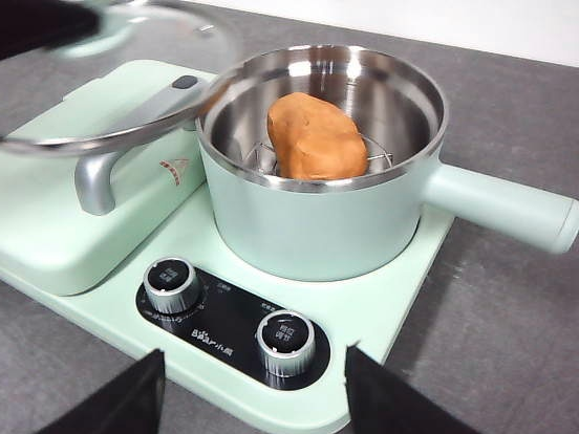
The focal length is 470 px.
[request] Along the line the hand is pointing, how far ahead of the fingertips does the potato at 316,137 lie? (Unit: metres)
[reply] 0.188
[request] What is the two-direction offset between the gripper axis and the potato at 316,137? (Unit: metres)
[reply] right by 0.039, up by 0.032
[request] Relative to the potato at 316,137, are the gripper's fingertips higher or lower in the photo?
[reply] lower
